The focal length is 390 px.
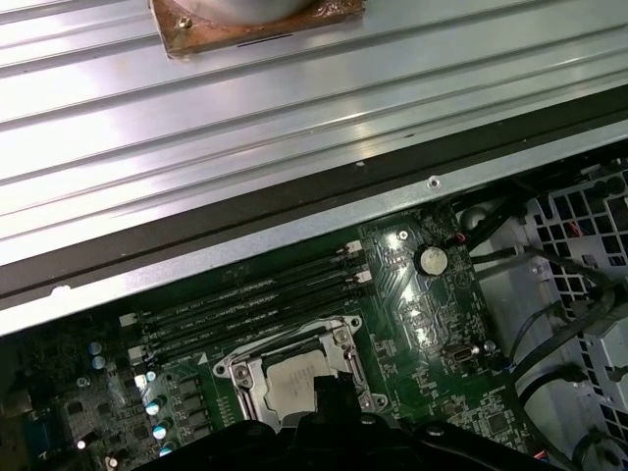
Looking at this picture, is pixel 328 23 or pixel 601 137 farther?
pixel 328 23

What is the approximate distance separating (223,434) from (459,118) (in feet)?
0.992

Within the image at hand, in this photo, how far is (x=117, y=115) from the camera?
284mm

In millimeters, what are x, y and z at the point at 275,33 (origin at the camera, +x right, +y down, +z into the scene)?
(-29, -160, 302)

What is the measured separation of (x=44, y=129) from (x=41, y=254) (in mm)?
222

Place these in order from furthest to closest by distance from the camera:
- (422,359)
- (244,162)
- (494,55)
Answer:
1. (494,55)
2. (244,162)
3. (422,359)

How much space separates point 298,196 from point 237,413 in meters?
0.187

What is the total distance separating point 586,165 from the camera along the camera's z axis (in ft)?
0.886

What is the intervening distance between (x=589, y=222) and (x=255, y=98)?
0.248 meters

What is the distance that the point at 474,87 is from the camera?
0.325 meters

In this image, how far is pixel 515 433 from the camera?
0.273m

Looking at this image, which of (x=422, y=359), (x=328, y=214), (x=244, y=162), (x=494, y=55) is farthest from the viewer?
(x=494, y=55)

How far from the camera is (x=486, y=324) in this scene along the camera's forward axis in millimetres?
278

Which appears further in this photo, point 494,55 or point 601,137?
point 494,55

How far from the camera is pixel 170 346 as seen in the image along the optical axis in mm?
248

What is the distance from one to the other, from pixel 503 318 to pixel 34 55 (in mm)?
399

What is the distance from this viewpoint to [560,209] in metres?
0.269

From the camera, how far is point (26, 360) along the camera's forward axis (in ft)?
0.771

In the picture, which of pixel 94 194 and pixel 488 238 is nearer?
pixel 94 194

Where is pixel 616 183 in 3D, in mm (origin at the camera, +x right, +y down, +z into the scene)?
(175, -33, 222)

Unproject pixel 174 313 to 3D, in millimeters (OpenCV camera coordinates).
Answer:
(-89, 48, 251)

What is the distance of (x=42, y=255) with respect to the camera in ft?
0.352

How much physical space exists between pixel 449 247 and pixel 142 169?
23.0 centimetres
